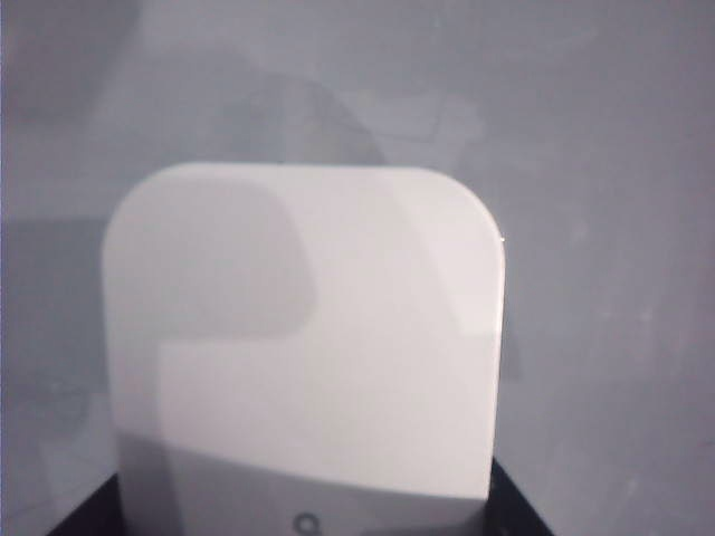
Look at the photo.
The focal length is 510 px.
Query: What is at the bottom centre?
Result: It is a flat, white, round-cornered piece with a small dark ring near the bottom edge of the view.
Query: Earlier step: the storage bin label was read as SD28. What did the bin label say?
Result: SD28
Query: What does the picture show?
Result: A smooth white panel with rounded corners and a small dark ring-shaped mark sits in front of a blurry grey surface, with shadows falling across both.
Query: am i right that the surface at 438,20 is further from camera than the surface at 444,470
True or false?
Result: true
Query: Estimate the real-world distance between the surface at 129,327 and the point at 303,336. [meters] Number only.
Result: 0.026
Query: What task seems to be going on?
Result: Unclear; no specific task is evident
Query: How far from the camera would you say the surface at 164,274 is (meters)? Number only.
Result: 0.077
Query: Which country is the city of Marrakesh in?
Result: Morocco
